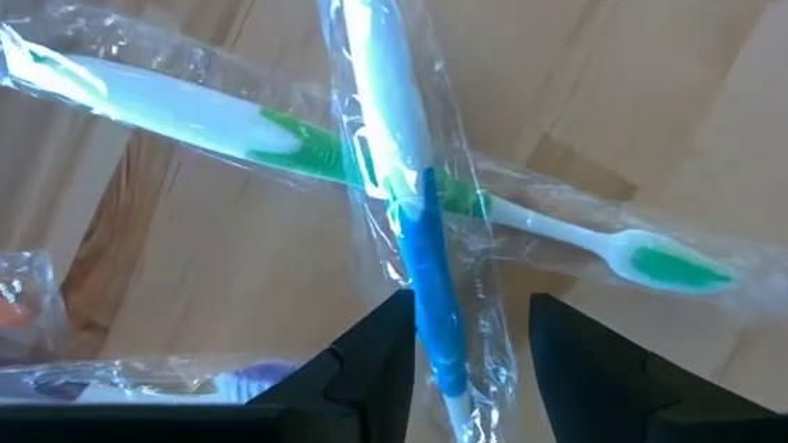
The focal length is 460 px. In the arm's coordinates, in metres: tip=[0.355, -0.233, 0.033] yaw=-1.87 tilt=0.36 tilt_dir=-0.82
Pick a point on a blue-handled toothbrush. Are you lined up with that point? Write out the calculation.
Blue-handled toothbrush: pixel (424, 246)
Going straight down, the gripper lands at: (465, 312)
Gap right in the image ≈ -0.011 m
Gap up in the image ≈ 0.016 m
Image right, in the arm's axes = (cos(yaw), sin(yaw)) = (cos(-1.87), sin(-1.87)) = (-0.295, -0.956)
Image up, in the arm's axes = (-sin(yaw), cos(yaw)) = (0.956, -0.295)
Move = gap right · image right + gap up · image up = -0.011 · (-0.295, -0.956) + 0.016 · (0.956, -0.295) = (0.019, 0.006) m
Target = tip + move = (0.355, -0.233) + (0.019, 0.006) = (0.374, -0.227) m
Distance to move = √(0.019² + 0.006²) = 0.01992 m
Lined up (within 0.02 m)? 0.01992 < 0.02, so yes
